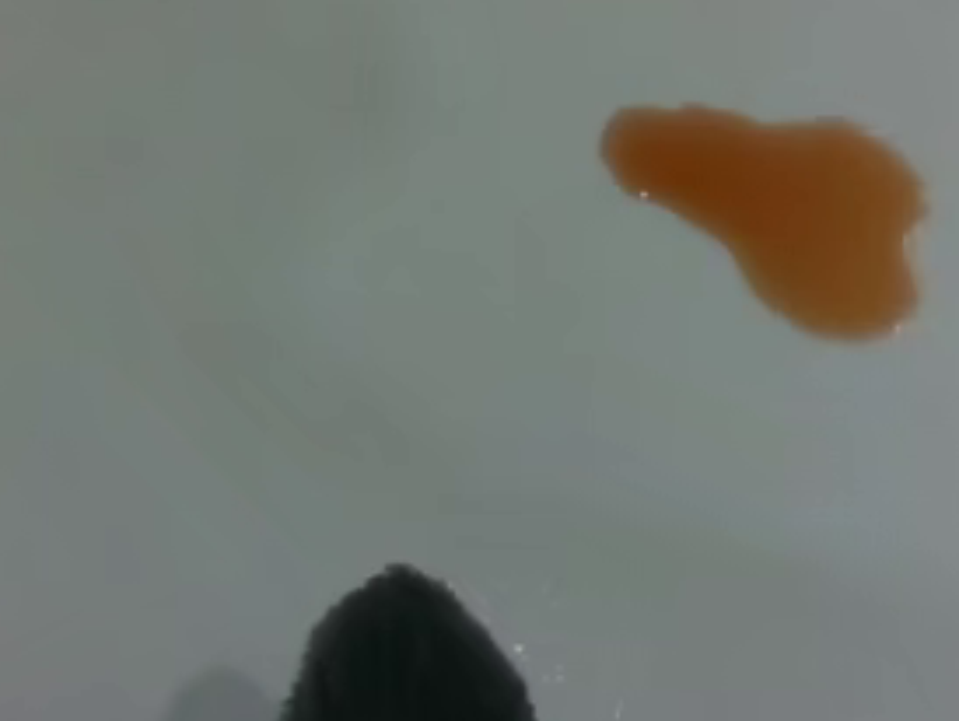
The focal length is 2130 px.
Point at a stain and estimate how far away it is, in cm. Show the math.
Location: (813, 201)
Edge pixels: (684, 108), (914, 296)
Apparent size = sqrt((914 - 684)^2 + (296 - 108)^2) = 297 px
True size: about 4.0 cm
Distance = focal length * true size / apparent size = 2130 * 4.0 / 297 = 28.7 cm
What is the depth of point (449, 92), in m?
0.29
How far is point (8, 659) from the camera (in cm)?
22.8
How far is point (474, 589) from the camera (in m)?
0.25
